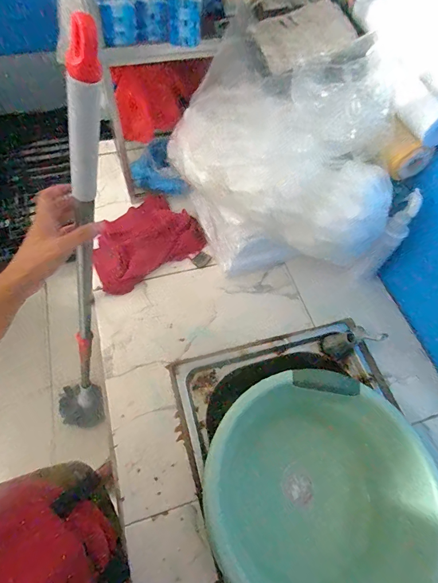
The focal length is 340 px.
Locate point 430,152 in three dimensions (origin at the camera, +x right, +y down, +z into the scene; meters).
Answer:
(0.337, -0.223, 0.536)

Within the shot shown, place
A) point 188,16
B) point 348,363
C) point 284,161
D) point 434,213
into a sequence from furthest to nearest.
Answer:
point 348,363
point 434,213
point 188,16
point 284,161

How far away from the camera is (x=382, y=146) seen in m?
0.521

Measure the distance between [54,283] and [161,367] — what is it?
1245mm

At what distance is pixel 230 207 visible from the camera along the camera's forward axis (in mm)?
582

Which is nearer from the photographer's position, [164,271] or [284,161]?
[284,161]

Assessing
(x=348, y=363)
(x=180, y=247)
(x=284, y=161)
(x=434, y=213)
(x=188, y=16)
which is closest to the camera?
(x=284, y=161)

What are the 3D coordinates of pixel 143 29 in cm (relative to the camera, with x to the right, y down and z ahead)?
(-11.7, -40.7, 52.1)

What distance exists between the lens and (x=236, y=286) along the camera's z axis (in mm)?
704

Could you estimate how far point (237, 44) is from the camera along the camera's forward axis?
19.73 inches

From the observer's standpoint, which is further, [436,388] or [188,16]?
[436,388]

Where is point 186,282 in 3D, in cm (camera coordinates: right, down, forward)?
(-6.8, -1.9, 70.5)

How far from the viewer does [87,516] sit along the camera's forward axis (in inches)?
19.82

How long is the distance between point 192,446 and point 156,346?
188mm

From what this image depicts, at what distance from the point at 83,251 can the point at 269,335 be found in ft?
1.204

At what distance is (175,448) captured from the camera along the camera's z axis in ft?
1.788

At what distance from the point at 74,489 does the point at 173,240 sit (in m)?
0.489

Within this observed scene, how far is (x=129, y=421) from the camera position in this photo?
0.564m

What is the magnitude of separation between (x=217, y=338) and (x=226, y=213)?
0.775 feet

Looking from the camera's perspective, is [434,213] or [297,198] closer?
[297,198]

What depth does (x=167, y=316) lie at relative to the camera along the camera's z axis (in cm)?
66.7

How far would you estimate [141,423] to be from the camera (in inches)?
22.15

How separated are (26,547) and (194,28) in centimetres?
82.4
